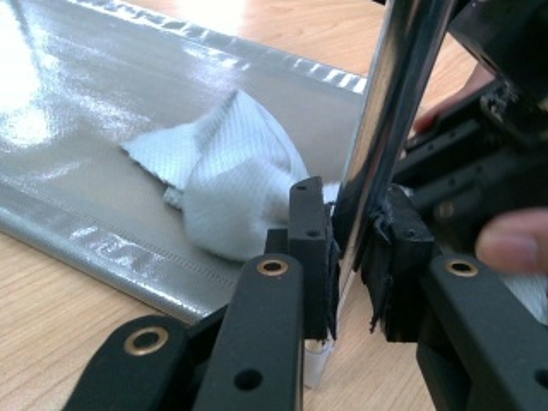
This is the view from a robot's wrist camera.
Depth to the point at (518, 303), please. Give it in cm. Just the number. 6
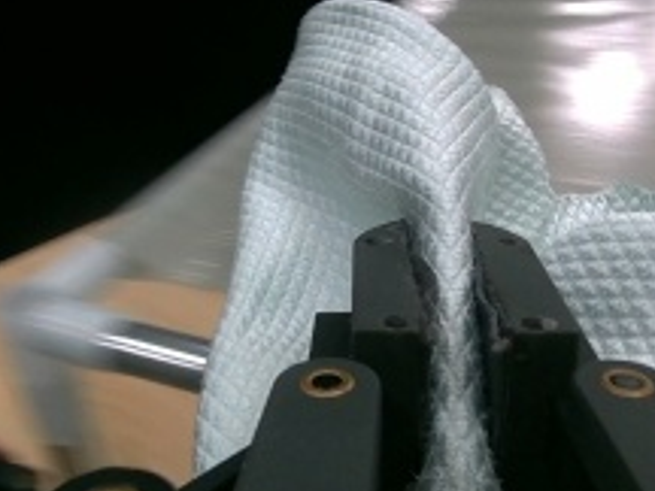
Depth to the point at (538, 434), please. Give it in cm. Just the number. 7
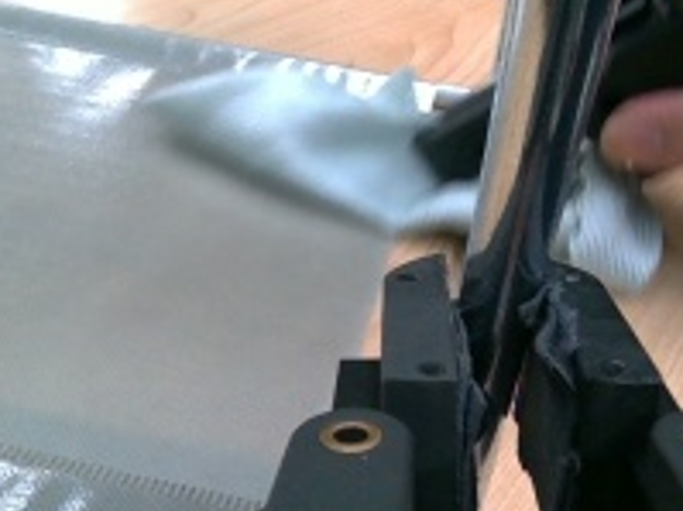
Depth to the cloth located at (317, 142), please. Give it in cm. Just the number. 30
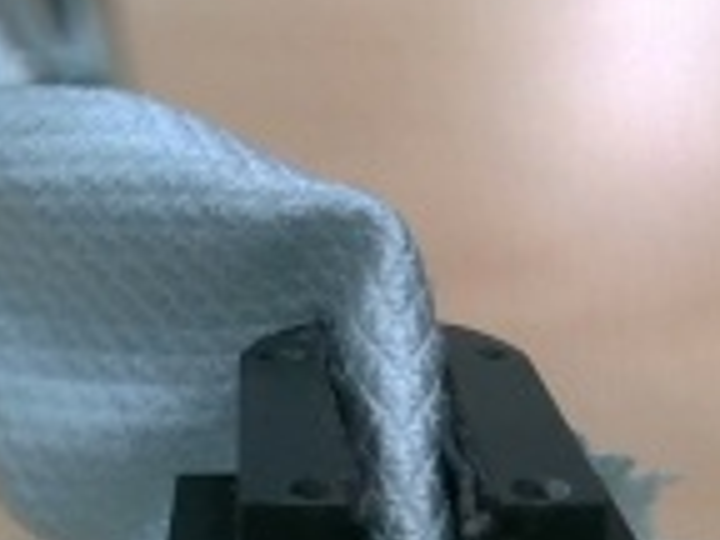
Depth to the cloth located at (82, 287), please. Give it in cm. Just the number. 12
